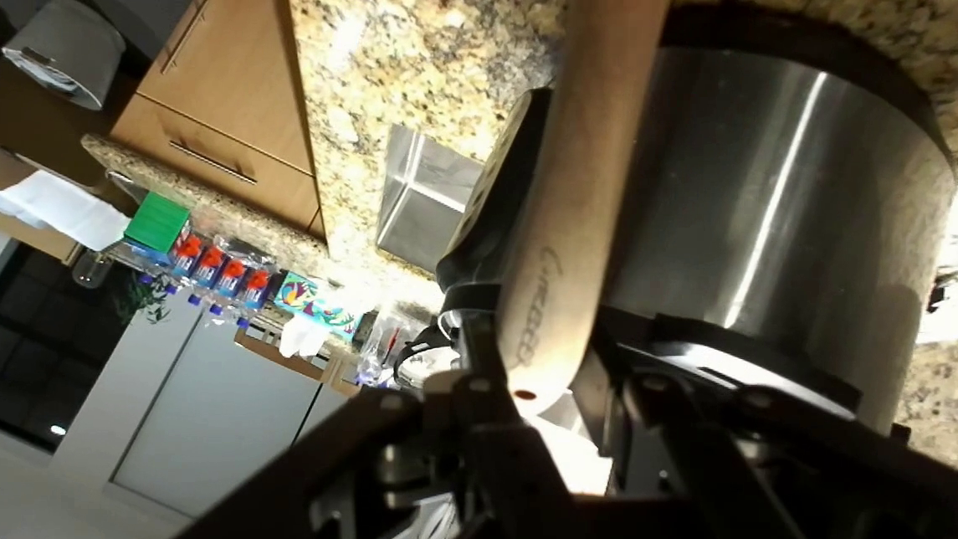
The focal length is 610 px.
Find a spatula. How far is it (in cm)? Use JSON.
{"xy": [577, 193], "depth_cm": 14.8}
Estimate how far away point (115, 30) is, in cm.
282.6
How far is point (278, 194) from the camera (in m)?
1.32
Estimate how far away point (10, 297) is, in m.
4.87
